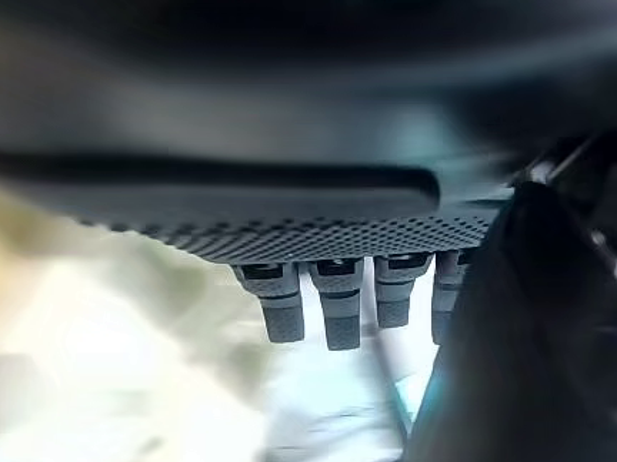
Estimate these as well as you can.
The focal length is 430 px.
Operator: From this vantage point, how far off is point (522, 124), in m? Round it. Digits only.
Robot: 0.05
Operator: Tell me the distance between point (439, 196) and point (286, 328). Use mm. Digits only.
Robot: 102
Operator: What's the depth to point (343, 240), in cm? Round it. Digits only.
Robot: 9
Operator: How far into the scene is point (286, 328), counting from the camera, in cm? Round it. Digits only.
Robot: 15
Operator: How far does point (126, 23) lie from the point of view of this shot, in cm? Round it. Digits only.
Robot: 5
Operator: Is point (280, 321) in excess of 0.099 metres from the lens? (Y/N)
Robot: Y
